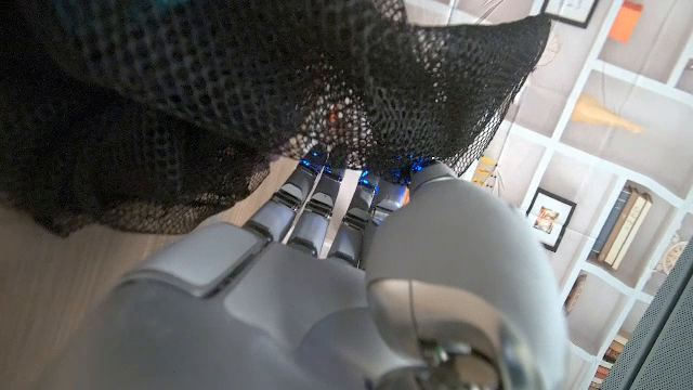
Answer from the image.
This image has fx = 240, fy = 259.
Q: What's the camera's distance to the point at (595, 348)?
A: approximately 57.8 centimetres
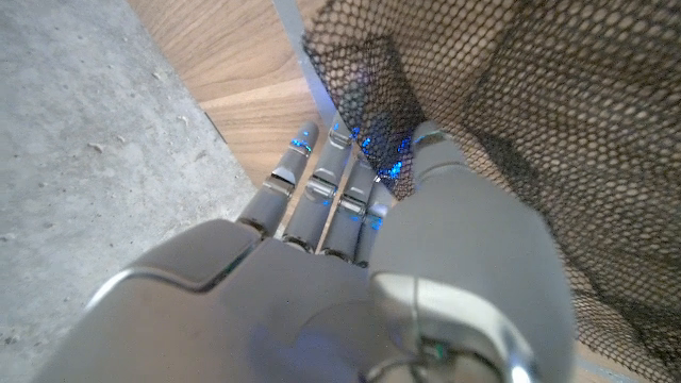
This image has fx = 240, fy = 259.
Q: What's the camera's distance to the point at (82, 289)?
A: approximately 25.1 centimetres
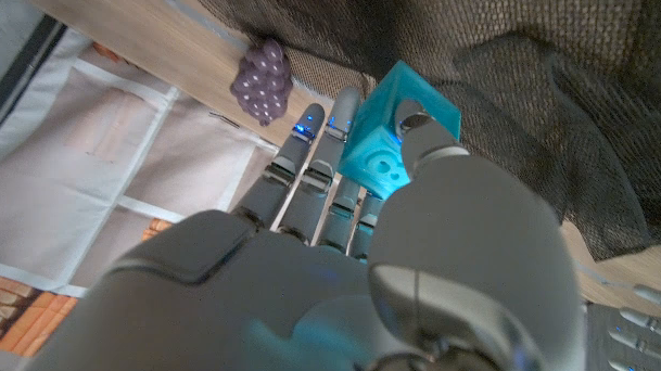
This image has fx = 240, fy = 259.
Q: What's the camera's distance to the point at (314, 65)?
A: approximately 27.8 centimetres
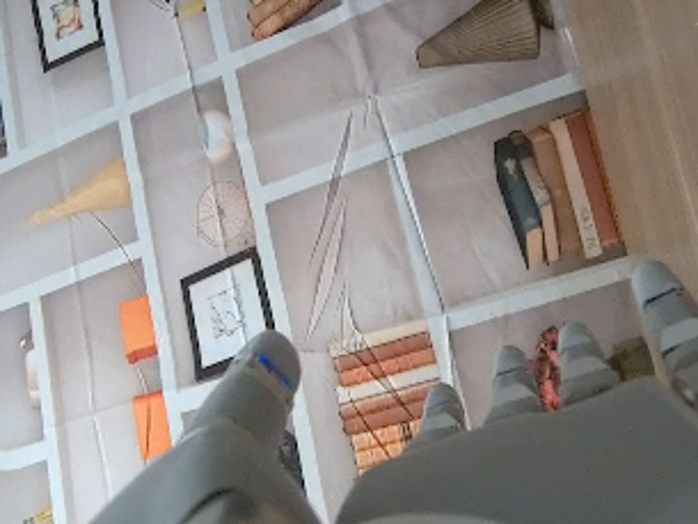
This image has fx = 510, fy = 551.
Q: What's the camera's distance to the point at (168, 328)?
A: approximately 54.5 centimetres
